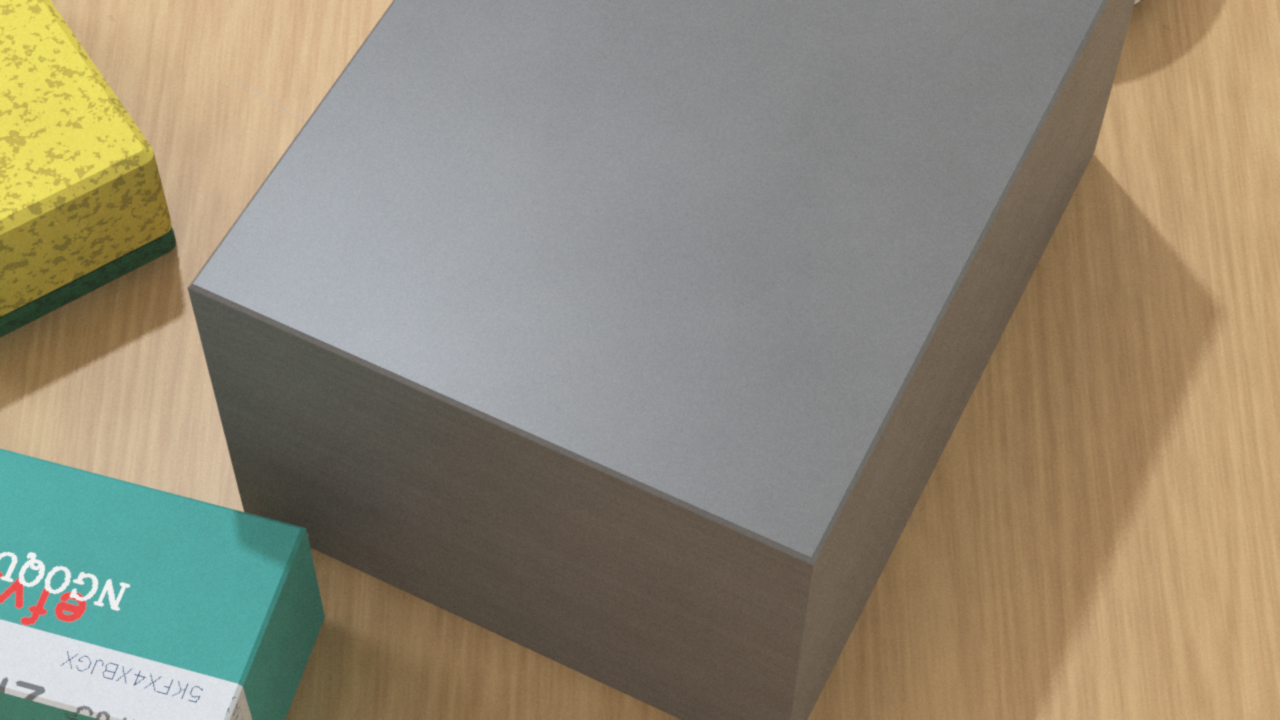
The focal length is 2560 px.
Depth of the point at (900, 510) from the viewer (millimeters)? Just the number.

516

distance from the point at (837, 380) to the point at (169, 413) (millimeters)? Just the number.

167

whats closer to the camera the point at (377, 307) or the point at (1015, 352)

point at (377, 307)

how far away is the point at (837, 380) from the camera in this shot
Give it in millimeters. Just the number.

451

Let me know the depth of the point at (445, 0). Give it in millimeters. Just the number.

495

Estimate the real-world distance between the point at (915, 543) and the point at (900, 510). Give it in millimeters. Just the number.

20

